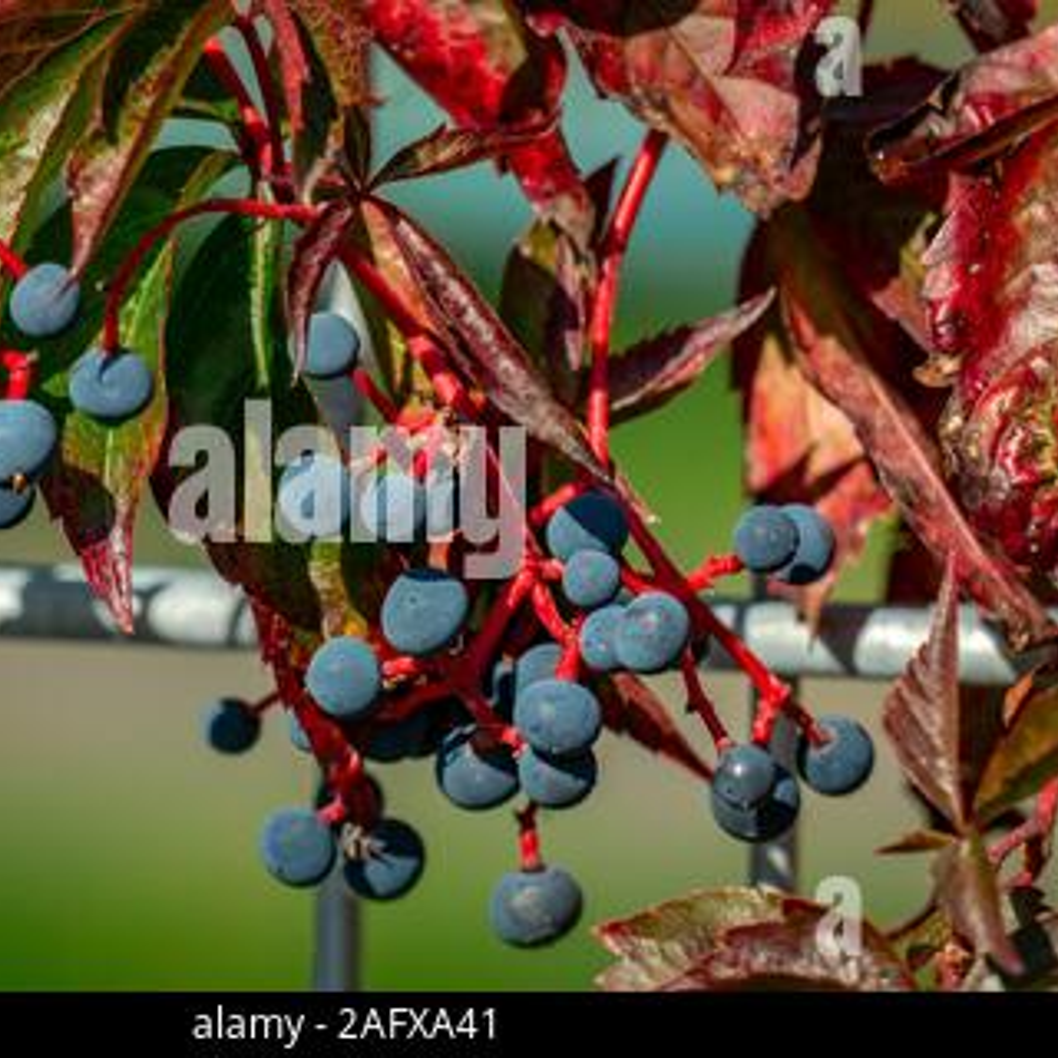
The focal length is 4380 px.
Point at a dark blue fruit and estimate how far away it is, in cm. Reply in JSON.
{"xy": [537, 907], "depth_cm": 36.2}
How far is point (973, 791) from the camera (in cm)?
32.3
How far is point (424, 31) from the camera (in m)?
0.364
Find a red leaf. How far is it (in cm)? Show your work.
Pixel: (487, 345)
Endpoints: (378, 203), (596, 477)
Apparent size = √((596 − 378)² + (477 − 203)²) = 350 px
Physical size ≈ 2.7 cm
Depth = focal length × physical size ÷ apparent size = 4380 × 2.7 ÷ 350 = 33.8 cm
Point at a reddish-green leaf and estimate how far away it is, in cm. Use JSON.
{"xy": [1, 213], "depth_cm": 33.7}
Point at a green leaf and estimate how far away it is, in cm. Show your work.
Pixel: (133, 444)
Endpoints: (117, 623), (157, 153)
Apparent size = √((157 − 117)² + (623 − 153)²) = 472 px
Physical size ≈ 3.7 cm
Depth = focal length × physical size ÷ apparent size = 4380 × 3.7 ÷ 472 = 34.3 cm
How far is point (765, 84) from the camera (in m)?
0.351
